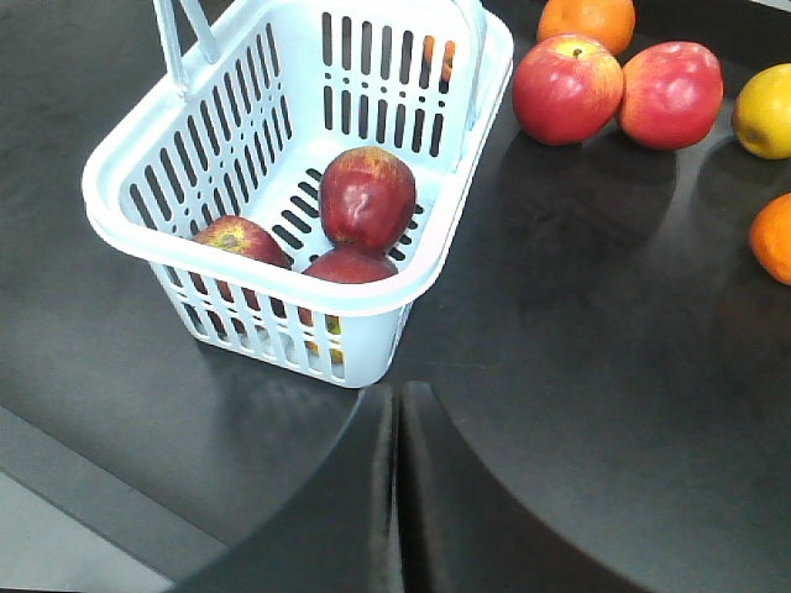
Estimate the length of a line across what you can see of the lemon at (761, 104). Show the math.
Physical span ≈ 8.0 cm
Endpoints: (761, 71), (761, 157)
Span in pixels = 157 − 71 = 86 px
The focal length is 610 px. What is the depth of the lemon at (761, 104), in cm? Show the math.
Depth = focal length × physical span ÷ span in pixels = 610 × 8.0 ÷ 86 = 56.7 cm
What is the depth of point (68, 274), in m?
0.473
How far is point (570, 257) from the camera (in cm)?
51.1
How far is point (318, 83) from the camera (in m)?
0.519
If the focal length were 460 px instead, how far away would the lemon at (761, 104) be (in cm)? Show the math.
Depth = focal length × physical span ÷ span in pixels = 460 × 8.0 ÷ 86 = 42.8 cm
